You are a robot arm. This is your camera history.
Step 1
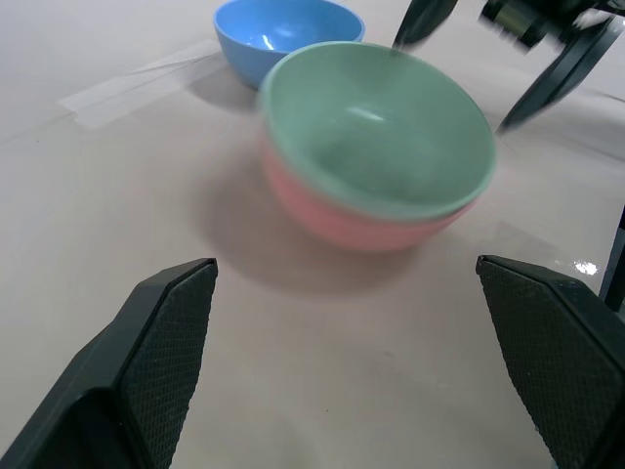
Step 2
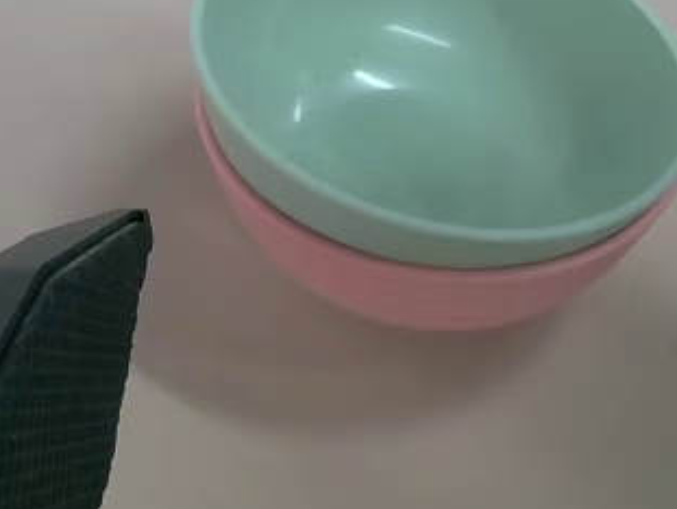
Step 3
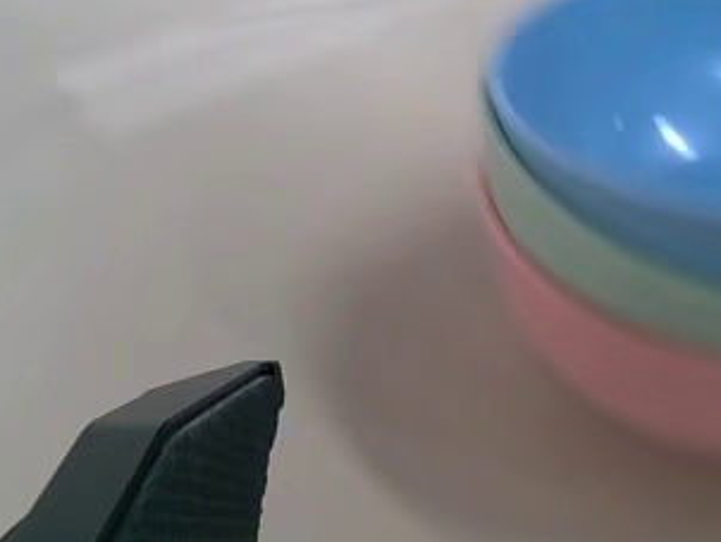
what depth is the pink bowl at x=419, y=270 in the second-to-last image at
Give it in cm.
The pink bowl at x=419, y=270 in the second-to-last image sits about 19.5 centimetres away.
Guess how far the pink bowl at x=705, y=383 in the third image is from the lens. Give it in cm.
I'd say 18.5 centimetres.
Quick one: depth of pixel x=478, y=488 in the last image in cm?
Looks like 20.9 centimetres.
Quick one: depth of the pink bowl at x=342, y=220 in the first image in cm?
Roughly 19.5 centimetres.
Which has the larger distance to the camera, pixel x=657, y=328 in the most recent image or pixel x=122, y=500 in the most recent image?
Looks like pixel x=657, y=328 in the most recent image.
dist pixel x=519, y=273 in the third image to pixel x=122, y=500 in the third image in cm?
It's about 14.7 centimetres.
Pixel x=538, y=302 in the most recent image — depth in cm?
Around 20.7 centimetres.
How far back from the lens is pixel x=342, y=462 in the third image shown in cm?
I'd say 21.9 centimetres.
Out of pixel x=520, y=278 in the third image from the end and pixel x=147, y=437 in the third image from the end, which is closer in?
That's pixel x=147, y=437 in the third image from the end.
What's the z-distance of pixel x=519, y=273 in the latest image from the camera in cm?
Around 20.8 centimetres.
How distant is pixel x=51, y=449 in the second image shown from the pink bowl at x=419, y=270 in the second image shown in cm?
I'd say 12.8 centimetres.
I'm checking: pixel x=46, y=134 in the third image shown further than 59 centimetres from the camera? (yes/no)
No.
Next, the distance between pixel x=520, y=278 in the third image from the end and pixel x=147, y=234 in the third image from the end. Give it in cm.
About 20.9 centimetres apart.
